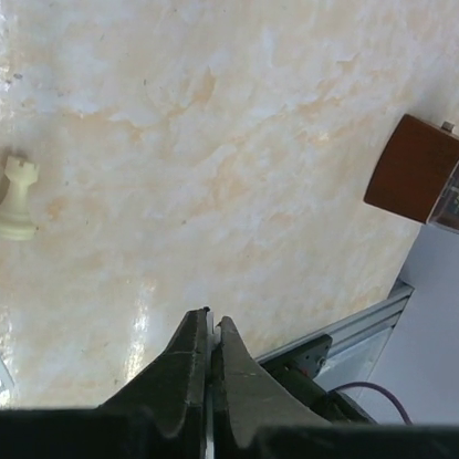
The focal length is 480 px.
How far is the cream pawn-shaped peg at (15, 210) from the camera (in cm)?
22.8
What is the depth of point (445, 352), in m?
0.720
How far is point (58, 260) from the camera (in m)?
0.282
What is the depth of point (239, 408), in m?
0.078
